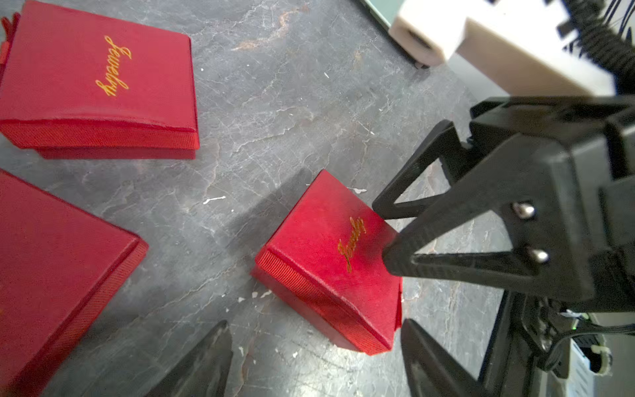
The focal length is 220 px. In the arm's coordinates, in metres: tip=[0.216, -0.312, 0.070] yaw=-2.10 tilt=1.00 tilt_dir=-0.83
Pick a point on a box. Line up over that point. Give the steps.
Box: pixel (327, 261)
Where the gripper would land: (273, 324)
Offset right in the image: about 0.014 m
Offset up in the image: about 0.029 m
Image right, in the arm's axes = (cos(yaw), sin(yaw)) = (cos(-2.10), sin(-2.10)) = (-0.505, -0.863)
Image up, in the arm's axes = (-sin(yaw), cos(yaw)) = (0.863, -0.505)
Move = offset right * image right + offset up * image up = 0.014 * (-0.505, -0.863) + 0.029 * (0.863, -0.505) = (0.018, -0.027) m
Goal = tip + move = (0.216, -0.312) + (0.018, -0.027) = (0.234, -0.339) m
Length of the move = sqrt(0.018^2 + (-0.027)^2) = 0.032 m
Lined up before the move (within 0.02 m)? 0.032 >= 0.02, so no
